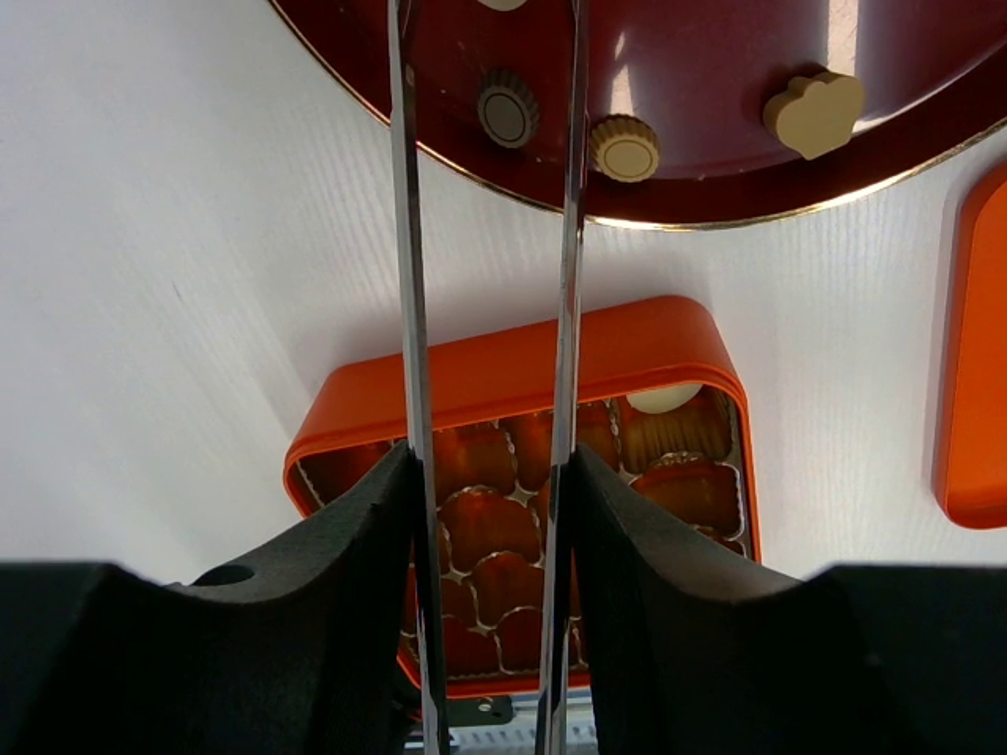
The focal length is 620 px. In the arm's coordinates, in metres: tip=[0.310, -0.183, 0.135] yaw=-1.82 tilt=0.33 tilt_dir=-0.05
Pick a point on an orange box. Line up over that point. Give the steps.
Orange box: at (649, 345)
Going straight down, the gripper lands at: (514, 268)
Gap right in the image ~ 0.051 m
Gap up in the image ~ -0.015 m
Image right, in the arm's axes = (cos(yaw), sin(yaw)) = (cos(-1.82), sin(-1.82)) = (-0.247, -0.969)
Image up, in the arm's axes = (-sin(yaw), cos(yaw)) = (0.969, -0.247)
Move = gap right * image right + gap up * image up = 0.051 * (-0.247, -0.969) + (-0.015) * (0.969, -0.247) = (-0.027, -0.046) m
Goal = tip + move = (0.310, -0.183) + (-0.027, -0.046) = (0.283, -0.229) m
Length of the move = sqrt((-0.027)**2 + (-0.046)**2) = 0.053 m
Lined up already (within 0.02 m)? 0.053 >= 0.02, so no
